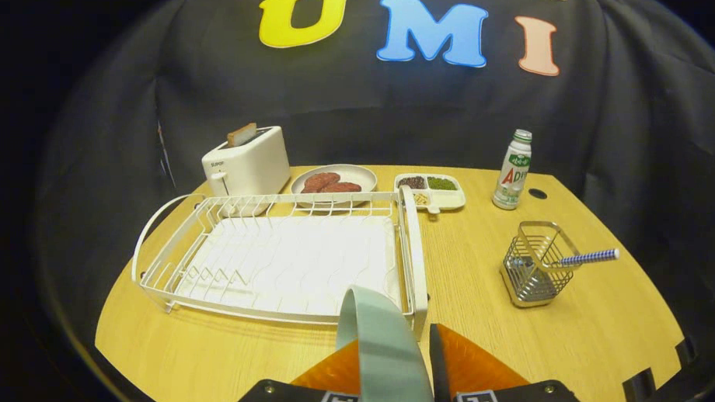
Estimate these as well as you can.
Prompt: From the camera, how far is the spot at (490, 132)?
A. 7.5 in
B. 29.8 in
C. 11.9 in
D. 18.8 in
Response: B. 29.8 in

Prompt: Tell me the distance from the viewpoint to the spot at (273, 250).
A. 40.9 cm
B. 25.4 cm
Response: A. 40.9 cm

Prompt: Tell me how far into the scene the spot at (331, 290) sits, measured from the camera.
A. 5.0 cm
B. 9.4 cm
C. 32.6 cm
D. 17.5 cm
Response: C. 32.6 cm

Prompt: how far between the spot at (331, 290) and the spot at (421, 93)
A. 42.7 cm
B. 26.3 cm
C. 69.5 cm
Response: C. 69.5 cm

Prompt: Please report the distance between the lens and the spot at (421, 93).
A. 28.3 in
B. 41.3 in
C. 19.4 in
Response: A. 28.3 in

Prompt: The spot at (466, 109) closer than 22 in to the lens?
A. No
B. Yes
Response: A. No

